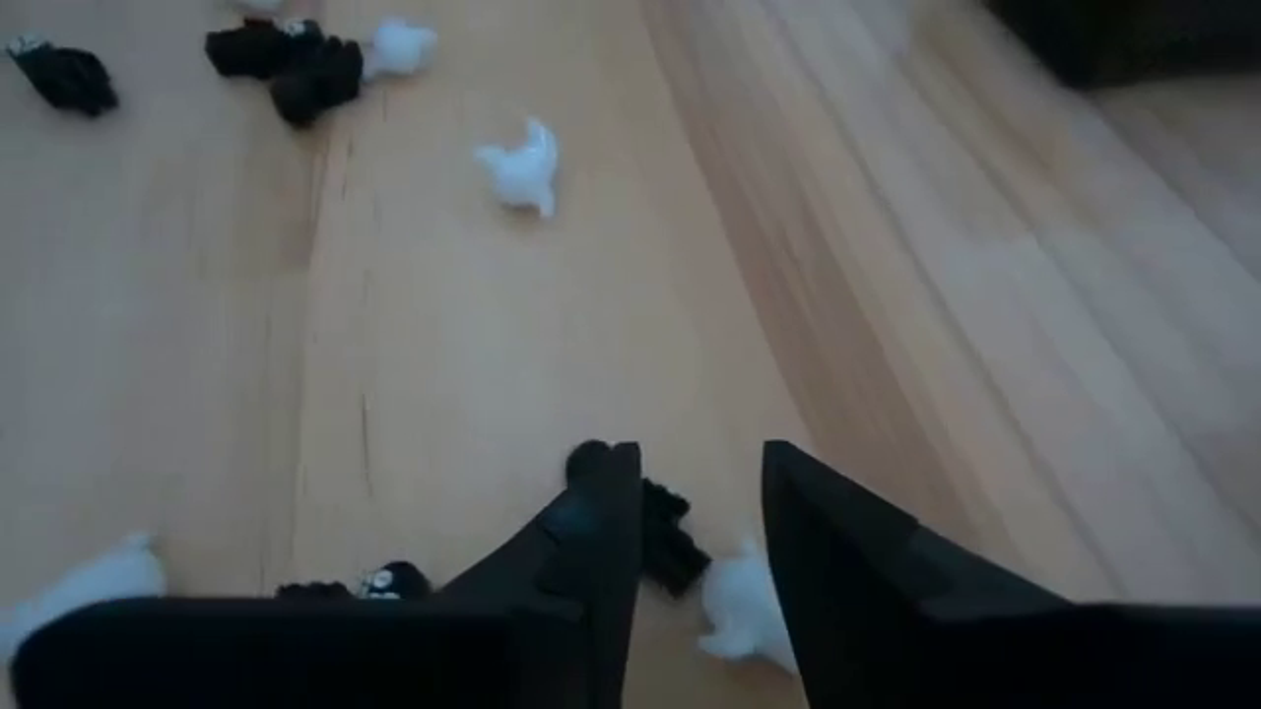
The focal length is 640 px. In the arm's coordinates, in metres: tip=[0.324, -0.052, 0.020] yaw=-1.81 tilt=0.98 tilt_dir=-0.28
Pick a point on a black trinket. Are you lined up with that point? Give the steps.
Black trinket: pixel (666, 536)
Where the gripper would land if lowered vertically: (683, 517)
Offset right in the image: about -0.004 m
Offset up in the image: about -0.005 m
Image right, in the arm's axes = (cos(yaw), sin(yaw)) = (cos(-1.81), sin(-1.81)) = (-0.237, -0.972)
Image up, in the arm's axes = (-sin(yaw), cos(yaw)) = (0.972, -0.237)
Move = offset right * image right + offset up * image up = -0.004 * (-0.237, -0.972) + (-0.005) * (0.972, -0.237) = (-0.004, 0.005) m
New position = tip + move = (0.324, -0.052) + (-0.004, 0.005) = (0.320, -0.047) m
Distance to move = sqrt((-0.004)^2 + 0.005^2) = 0.006 m
Lined up (within 0.02 m)? 0.006 < 0.02, so yes
